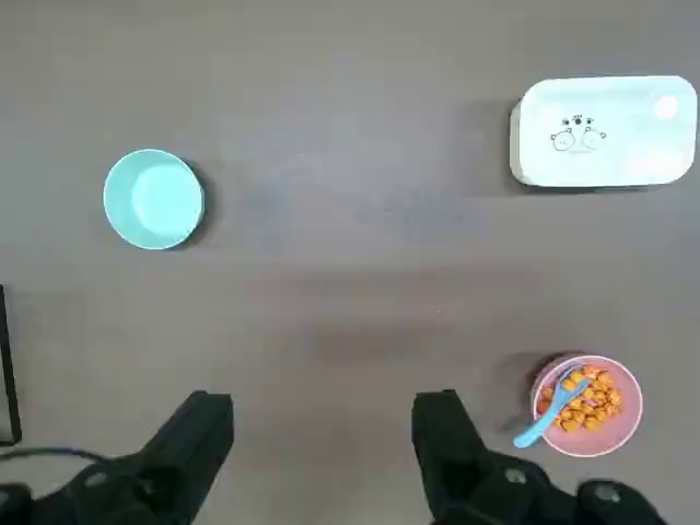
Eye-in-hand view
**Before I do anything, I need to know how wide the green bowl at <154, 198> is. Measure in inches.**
About 4.9 in.

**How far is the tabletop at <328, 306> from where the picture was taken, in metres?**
About 0.568 m.

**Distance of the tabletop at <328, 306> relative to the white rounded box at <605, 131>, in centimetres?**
About 38.9 cm.

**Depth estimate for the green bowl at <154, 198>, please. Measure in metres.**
About 0.545 m.

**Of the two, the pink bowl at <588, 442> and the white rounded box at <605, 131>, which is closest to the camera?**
The white rounded box.

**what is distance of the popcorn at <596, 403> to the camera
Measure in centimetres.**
About 56.3 cm.

